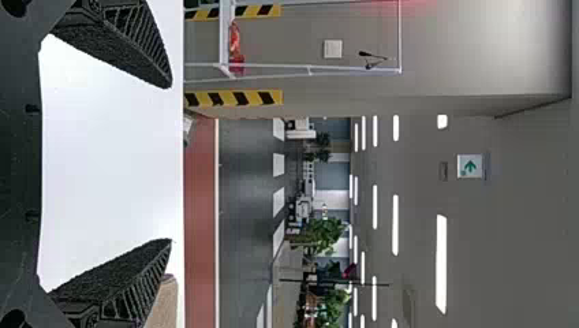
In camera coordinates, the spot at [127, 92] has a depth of 0.43 m.
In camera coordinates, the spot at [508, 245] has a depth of 2.53 m.
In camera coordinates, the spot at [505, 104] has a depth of 2.19 m.
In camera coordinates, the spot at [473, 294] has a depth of 3.09 m.
